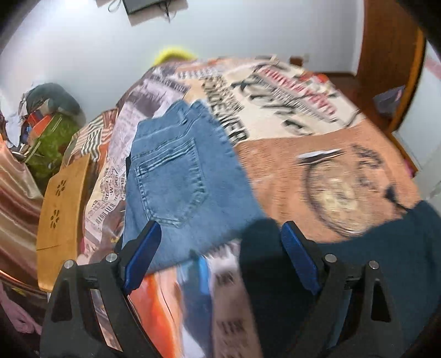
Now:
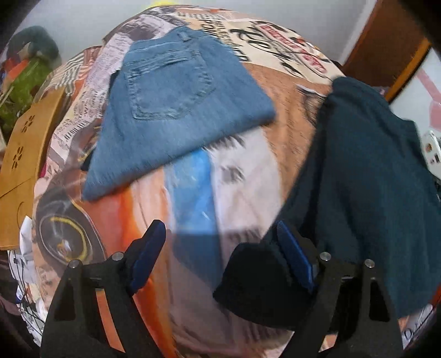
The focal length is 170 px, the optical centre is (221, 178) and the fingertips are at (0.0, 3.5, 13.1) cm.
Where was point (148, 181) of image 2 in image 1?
[166, 275]
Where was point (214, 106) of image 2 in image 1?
[206, 217]
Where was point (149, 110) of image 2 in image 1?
[158, 214]
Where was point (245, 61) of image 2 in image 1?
[242, 139]
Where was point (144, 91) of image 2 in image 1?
[151, 193]
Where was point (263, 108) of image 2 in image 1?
[250, 217]
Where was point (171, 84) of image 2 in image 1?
[172, 187]
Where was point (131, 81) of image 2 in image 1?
[140, 180]
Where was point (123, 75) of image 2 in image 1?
[133, 171]
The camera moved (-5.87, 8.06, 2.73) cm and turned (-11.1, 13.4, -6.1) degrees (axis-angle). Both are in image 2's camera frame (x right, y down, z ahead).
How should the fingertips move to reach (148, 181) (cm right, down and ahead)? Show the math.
In image 1: (166, 275)
Lens distortion: too large to triangulate
Depth by eye ≈ 16.5 cm
Right of the camera ≈ -7.5 cm
Down from the camera ≈ 0.3 cm
Offset = (right, down, depth) - fingertips = (-7.5, 0.3, 16.5) - (0.0, 3.5, 13.1) = (-7.5, -3.2, 3.4) cm
Between the fingers? no
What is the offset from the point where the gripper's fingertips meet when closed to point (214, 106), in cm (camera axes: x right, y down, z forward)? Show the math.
In image 1: (206, 217)
Lens distortion: too large to triangulate
Depth by eye ≈ 16.7 cm
Right of the camera ≈ -0.8 cm
Down from the camera ≈ -7.5 cm
Offset = (right, down, depth) - fingertips = (-0.8, -7.5, 16.7) - (0.0, 3.5, 13.1) = (-0.8, -11.0, 3.6) cm
Between the fingers? no
